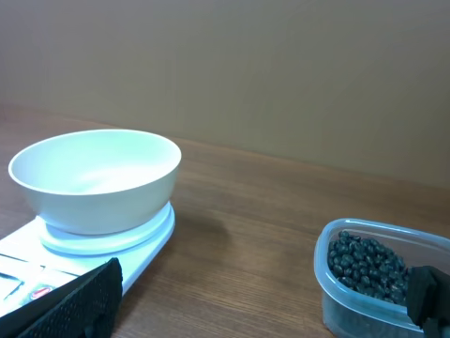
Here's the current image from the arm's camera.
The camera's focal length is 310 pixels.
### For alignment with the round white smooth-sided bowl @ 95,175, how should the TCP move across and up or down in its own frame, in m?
Aligning the claw with the round white smooth-sided bowl @ 95,175 in the gripper's own frame takes 0.231m to the left and 0.101m down.

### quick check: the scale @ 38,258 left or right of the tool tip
The side of the gripper that the scale @ 38,258 is on is the left.

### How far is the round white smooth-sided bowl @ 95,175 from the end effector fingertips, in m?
The gap between the jaw tips and the round white smooth-sided bowl @ 95,175 is about 0.379m.

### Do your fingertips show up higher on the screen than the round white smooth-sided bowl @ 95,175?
No.

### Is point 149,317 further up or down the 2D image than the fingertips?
Point 149,317 is further down in the 2D image.

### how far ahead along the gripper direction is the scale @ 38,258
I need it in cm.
Projected onto the approach axis, the distance from the fingertips to the scale @ 38,258 comes to 15.9cm.

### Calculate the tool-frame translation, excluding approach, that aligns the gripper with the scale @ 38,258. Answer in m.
To line the gripper up with the scale @ 38,258 in its own frame, it should move 0.228m to the left and 0.132m down.

